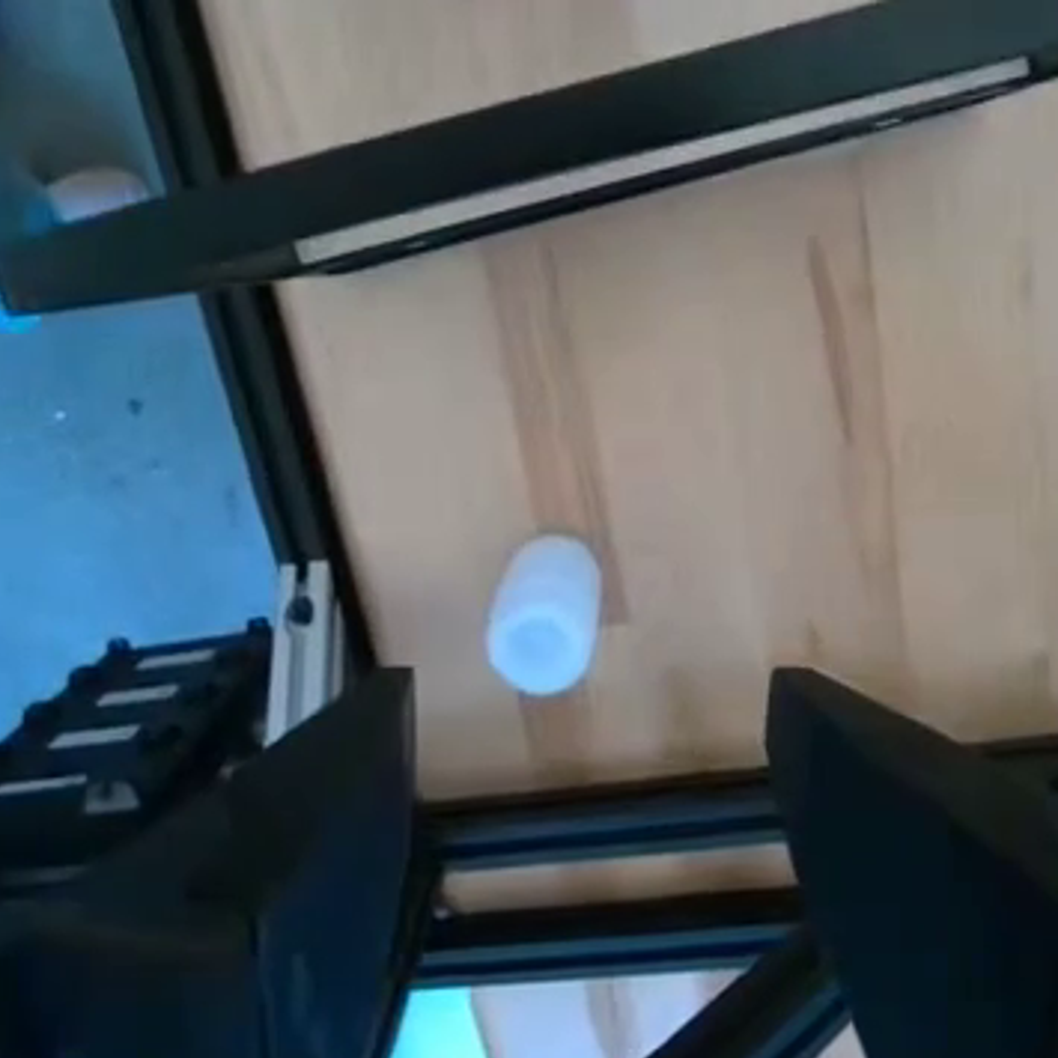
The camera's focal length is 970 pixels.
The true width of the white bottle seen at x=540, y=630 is 34 mm.
